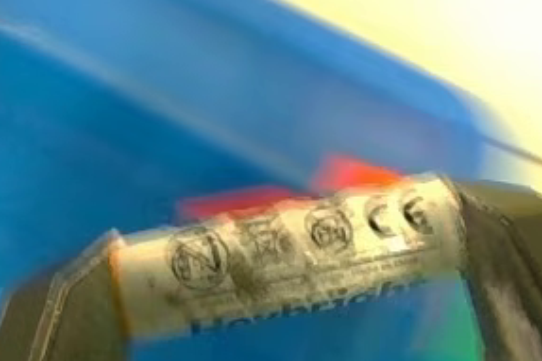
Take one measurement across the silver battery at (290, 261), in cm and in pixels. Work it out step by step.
Real span ≈ 1.4 cm
Endpoints: (279, 204), (299, 308)
Span in pixels = √((299 − 279)² + (308 − 204)²) = 106 px
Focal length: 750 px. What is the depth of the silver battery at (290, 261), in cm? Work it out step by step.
Distance = focal length × real span ÷ span in pixels = 750 × 1.4 ÷ 106 = 9.9 cm
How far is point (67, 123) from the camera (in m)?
0.21
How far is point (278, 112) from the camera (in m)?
0.21
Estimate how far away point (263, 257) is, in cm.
9.9
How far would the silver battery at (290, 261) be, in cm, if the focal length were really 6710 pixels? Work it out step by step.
Distance = focal length × real span ÷ span in pixels = 6710 × 1.4 ÷ 106 = 88.6 cm
